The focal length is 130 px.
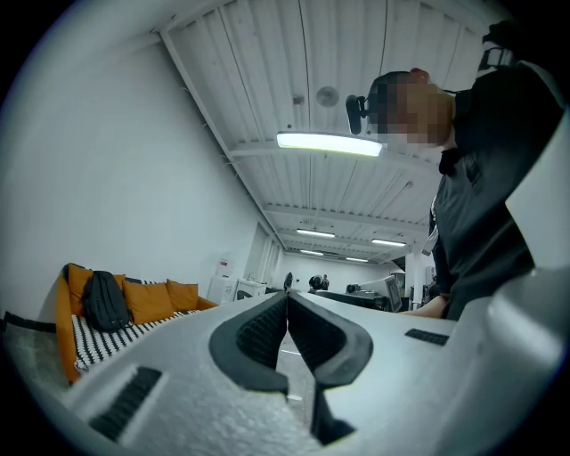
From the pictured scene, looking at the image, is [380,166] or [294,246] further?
[294,246]

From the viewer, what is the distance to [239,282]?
3.032 metres

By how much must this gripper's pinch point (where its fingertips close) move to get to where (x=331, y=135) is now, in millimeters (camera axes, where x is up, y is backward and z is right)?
(1035, -1107, 490)

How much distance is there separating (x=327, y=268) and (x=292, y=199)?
10.376ft

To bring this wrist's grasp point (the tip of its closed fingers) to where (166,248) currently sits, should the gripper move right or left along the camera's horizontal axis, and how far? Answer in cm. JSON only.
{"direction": "left", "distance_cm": 141.3}

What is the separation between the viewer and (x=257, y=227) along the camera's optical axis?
3953 millimetres

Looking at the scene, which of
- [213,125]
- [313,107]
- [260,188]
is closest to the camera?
[313,107]

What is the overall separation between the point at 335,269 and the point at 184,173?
5.273 meters

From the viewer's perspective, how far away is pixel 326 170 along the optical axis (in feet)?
7.032

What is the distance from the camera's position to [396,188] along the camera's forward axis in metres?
2.019

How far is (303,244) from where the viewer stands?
5.035 metres

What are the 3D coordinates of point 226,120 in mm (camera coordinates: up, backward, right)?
(1545, -1535, -827)

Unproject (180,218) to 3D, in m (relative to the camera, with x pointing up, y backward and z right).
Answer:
(0.126, -1.466, -1.326)

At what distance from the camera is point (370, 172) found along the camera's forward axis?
1.897m

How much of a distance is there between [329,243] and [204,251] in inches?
162.34

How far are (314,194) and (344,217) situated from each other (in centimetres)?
104.0

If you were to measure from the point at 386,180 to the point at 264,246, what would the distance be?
12.926 feet

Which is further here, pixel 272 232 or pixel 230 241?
pixel 272 232

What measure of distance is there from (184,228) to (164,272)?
24.08 inches

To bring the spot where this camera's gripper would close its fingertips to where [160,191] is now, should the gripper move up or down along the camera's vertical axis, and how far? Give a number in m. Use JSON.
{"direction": "up", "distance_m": 0.458}

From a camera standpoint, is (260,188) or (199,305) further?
(260,188)

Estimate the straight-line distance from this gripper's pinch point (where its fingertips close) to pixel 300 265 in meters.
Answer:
5.193

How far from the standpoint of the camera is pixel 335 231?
14.203 feet

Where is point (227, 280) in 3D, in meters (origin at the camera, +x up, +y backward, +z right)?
(-0.916, -2.157, -0.991)

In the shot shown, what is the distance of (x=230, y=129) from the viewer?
66.17 inches

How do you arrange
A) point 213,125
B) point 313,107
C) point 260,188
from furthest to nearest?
point 260,188
point 213,125
point 313,107

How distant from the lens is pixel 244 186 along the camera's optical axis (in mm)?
2860
